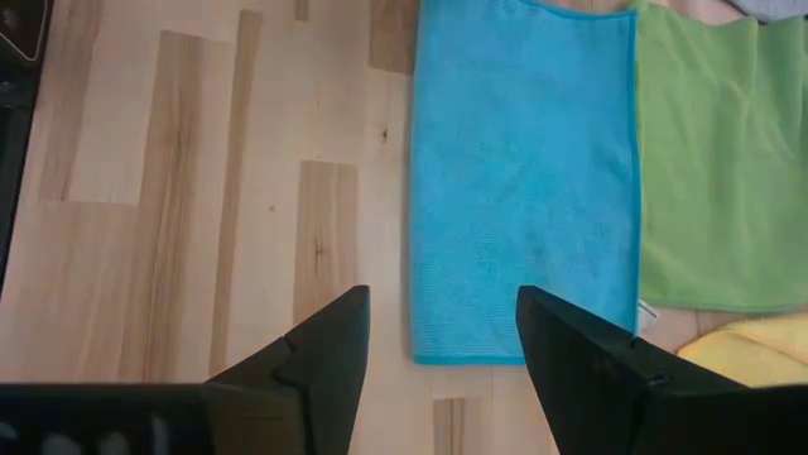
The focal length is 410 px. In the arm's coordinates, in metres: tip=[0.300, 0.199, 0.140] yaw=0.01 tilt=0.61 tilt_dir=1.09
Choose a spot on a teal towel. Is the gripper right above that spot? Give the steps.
Teal towel: at (525, 187)
Going straight down, the gripper lands at: (346, 300)
Gap right in the image ≈ 0.134 m
Gap up in the image ≈ 0.084 m
Image right, in the arm's axes = (cos(yaw), sin(yaw)) = (cos(0.01), sin(0.01)) = (1.000, 0.010)
Image up, in the arm's axes = (-sin(yaw), cos(yaw)) = (-0.010, 1.000)
Move = gap right × image right + gap up × image up = 0.134 × (1.000, 0.010) + 0.084 × (-0.010, 1.000) = (0.133, 0.085) m
New position = tip + move = (0.300, 0.199) + (0.133, 0.085) = (0.433, 0.284) m
Distance to move = √(0.133² + 0.085²) = 0.158 m
Lined up (within 0.02 m)? 0.158 ≥ 0.02, so no
